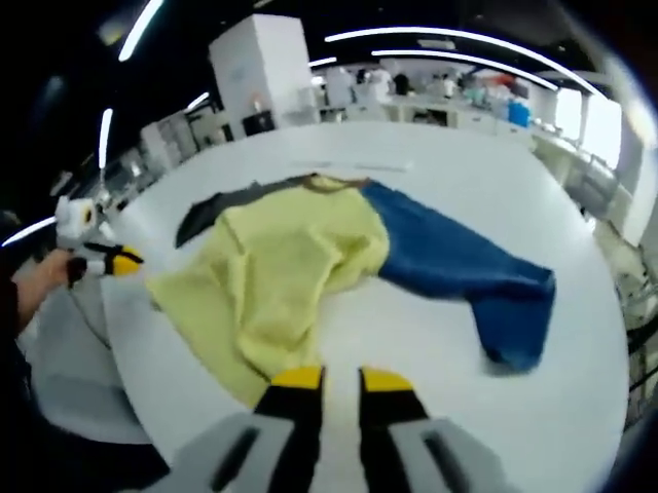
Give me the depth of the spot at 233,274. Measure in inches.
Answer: 8.7 in
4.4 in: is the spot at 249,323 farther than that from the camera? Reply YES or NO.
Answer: YES
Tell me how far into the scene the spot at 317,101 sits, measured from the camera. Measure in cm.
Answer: 205.3 cm
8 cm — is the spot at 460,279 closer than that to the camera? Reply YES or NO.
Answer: NO
